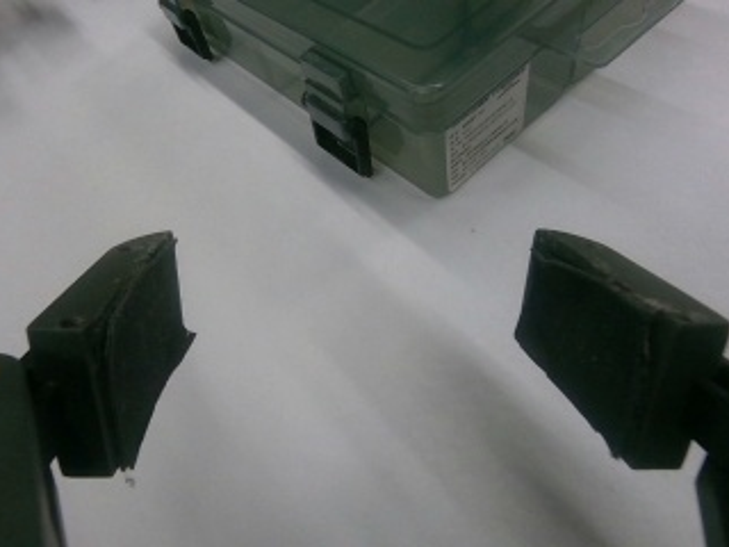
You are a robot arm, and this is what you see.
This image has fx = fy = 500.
pixel of the box = column 427, row 58
latch in view = true
the small white label depth estimate = 6 in
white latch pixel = no white latch in view
